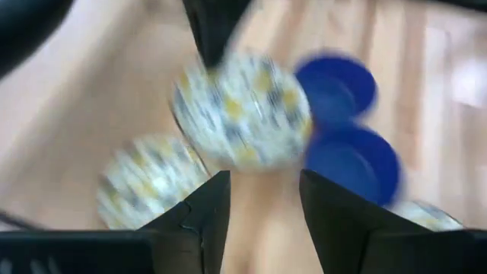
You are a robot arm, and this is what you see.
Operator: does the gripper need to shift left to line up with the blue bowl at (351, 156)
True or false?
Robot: False.
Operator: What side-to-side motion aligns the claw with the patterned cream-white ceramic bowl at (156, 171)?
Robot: The arm's lateral step to align the jaws with the patterned cream-white ceramic bowl at (156, 171) is 12.7 cm to the left.
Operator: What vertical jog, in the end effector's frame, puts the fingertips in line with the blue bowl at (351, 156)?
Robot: In the gripper's own frame, the vertical correction needed to align with the blue bowl at (351, 156) is 8.6 cm down.
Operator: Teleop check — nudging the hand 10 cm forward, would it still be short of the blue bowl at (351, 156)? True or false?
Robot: True.
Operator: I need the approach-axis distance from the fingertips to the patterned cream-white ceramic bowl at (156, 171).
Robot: Counting only the direction the gripper points, the patterned cream-white ceramic bowl at (156, 171) is ahead of the jaw tips by 19.1 cm.
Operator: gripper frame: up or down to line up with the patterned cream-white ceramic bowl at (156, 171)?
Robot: For pointing at the patterned cream-white ceramic bowl at (156, 171), the required vertical shift in the gripper's own frame is down.
